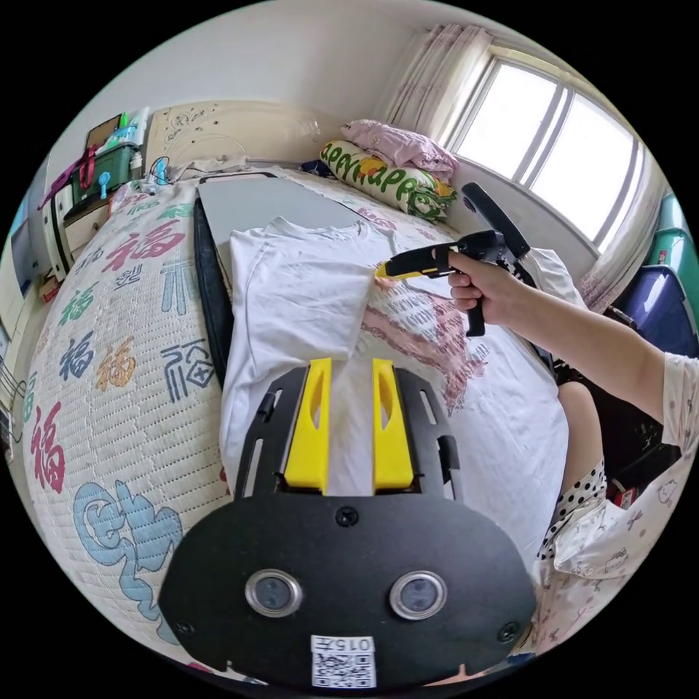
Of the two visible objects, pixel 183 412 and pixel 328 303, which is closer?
pixel 183 412

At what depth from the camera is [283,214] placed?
630mm

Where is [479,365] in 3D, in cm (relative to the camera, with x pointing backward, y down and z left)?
(-42.5, 1.9, -29.5)

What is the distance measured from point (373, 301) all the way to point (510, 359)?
44.0 cm

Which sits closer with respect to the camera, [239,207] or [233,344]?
[233,344]

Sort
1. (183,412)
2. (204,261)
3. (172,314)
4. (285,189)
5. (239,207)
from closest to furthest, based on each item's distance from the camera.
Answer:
1. (183,412)
2. (172,314)
3. (204,261)
4. (239,207)
5. (285,189)

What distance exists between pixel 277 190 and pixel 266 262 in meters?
0.871

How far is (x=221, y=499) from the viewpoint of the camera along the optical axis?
178 millimetres

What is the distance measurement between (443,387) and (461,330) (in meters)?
0.211

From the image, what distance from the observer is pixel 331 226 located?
2.128 feet

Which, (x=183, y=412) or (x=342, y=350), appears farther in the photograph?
(x=342, y=350)

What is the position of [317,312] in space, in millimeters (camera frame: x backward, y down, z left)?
(-367, -82, 66)

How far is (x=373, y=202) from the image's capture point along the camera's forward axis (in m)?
1.368

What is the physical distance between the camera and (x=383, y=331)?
15.23 inches

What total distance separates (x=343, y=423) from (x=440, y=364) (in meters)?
0.236

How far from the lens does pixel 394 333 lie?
0.392 m

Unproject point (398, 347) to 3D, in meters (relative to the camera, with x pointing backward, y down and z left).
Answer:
(-0.375, -0.018, -0.085)

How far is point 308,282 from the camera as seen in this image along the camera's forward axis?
0.414 meters

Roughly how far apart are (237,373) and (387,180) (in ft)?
6.319

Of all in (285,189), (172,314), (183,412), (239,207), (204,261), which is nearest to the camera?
(183,412)

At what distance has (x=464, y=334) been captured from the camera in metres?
0.471

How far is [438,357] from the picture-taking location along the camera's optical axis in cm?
39.5

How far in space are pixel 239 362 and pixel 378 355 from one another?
219mm
